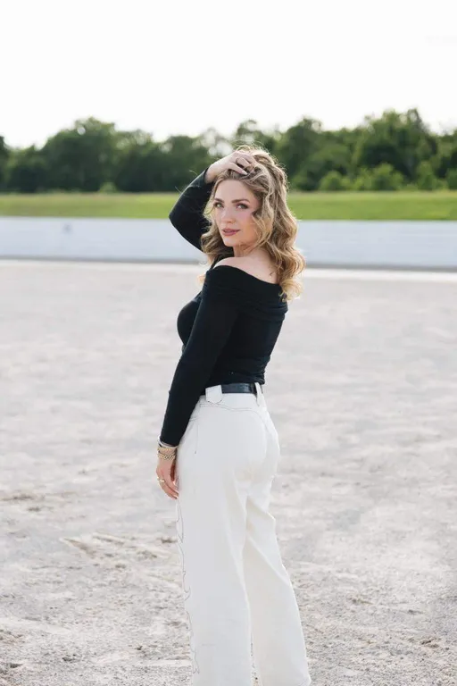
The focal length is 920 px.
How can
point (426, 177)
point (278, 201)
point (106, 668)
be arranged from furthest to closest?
point (426, 177)
point (106, 668)
point (278, 201)

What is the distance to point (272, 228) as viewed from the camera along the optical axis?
243 centimetres

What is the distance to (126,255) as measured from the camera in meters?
26.5

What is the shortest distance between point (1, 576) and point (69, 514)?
81 cm

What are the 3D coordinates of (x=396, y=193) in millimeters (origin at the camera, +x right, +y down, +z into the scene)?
(6062, -5387, 33062)

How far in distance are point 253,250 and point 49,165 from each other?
3548 centimetres

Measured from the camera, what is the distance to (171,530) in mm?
4316

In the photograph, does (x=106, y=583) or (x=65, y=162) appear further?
(x=65, y=162)

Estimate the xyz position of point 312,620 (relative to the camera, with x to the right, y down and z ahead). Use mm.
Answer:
(304, 998, 3303)

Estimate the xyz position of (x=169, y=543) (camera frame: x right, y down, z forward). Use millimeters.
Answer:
(-267, 902, 4133)

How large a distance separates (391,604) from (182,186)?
32388 mm

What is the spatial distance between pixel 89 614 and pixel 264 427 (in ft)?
4.29

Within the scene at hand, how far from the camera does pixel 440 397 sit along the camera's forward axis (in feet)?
24.3

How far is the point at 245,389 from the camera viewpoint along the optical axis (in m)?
2.44

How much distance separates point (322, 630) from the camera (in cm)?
322

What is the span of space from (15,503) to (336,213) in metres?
27.9

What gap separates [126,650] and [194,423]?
108cm

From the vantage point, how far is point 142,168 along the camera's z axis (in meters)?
36.9

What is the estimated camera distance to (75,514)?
14.8 feet

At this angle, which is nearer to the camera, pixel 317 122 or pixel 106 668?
pixel 106 668

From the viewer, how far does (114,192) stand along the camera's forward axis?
1412 inches

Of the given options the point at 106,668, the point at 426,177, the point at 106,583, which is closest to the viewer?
the point at 106,668
